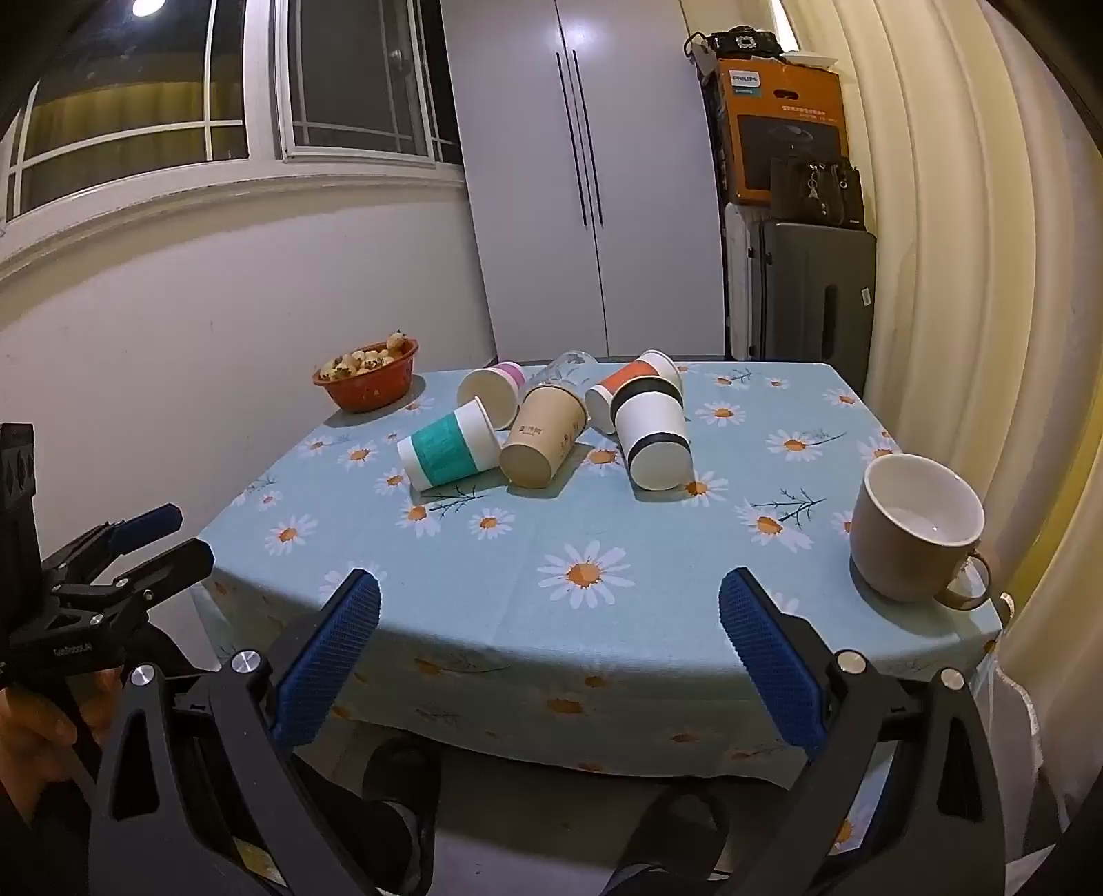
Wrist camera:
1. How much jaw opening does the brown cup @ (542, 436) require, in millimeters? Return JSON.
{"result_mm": 56}
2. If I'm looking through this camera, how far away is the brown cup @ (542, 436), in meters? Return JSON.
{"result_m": 0.367}
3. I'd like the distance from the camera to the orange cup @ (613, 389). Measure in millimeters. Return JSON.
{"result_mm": 426}
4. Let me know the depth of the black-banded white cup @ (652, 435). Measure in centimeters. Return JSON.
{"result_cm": 33.3}
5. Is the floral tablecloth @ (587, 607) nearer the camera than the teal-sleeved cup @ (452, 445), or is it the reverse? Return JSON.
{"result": "floral tablecloth"}
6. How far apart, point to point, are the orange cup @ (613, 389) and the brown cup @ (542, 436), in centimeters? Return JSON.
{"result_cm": 10.7}
